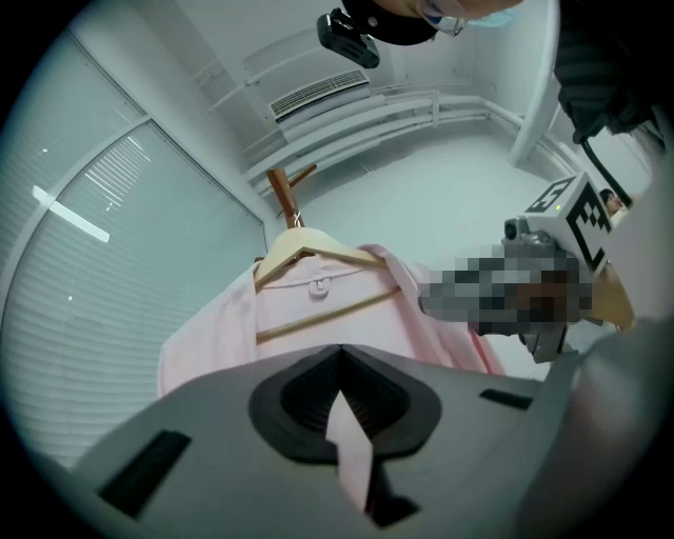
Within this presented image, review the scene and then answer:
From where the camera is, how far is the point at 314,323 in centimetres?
20.2

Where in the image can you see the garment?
(317, 317)
